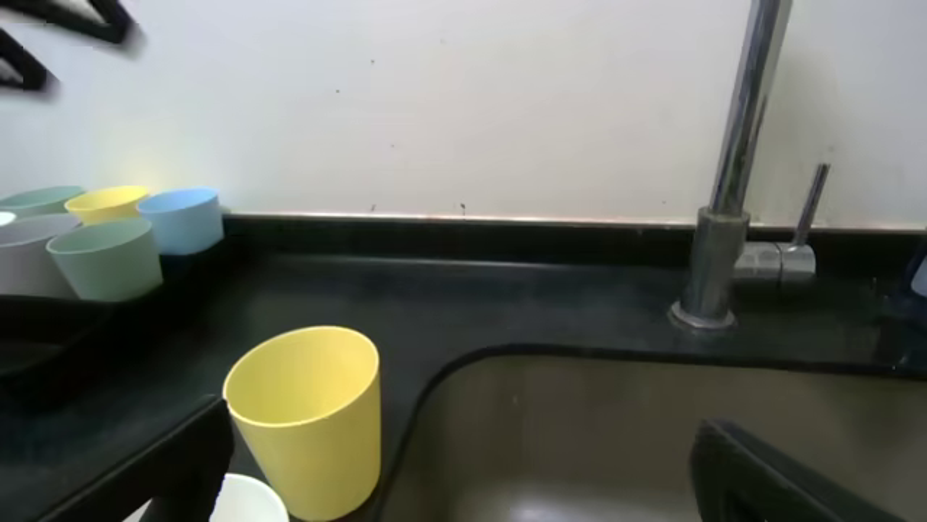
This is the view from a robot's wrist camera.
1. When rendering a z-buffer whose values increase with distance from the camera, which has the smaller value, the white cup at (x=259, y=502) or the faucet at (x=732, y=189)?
the white cup
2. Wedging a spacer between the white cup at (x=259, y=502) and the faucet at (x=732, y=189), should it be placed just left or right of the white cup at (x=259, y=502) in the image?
right
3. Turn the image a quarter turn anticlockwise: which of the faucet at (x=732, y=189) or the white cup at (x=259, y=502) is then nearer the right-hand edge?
the white cup
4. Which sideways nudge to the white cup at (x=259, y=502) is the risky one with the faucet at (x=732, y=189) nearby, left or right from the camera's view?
right
